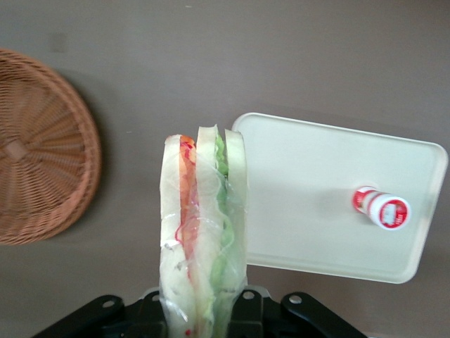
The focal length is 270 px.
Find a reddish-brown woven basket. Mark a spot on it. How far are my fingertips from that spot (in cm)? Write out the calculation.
Where the fingertips would meet: at (206, 260), depth ≈ 16.3 cm
Reddish-brown woven basket: at (49, 136), depth ≈ 44.0 cm
Ahead = object depth - fingertip depth = 44.0 - 16.3 = 27.7 cm
Right of the fingertips ≈ -27.7 cm
Down from the fingertips ≈ -11.1 cm
Distance = √(ahead² + right² + down²) = √(27.7² + (-27.7)² + (-11.1)²) = 40.7 cm
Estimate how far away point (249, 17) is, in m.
0.435
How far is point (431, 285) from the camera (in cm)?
52.0
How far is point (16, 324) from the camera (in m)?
0.509
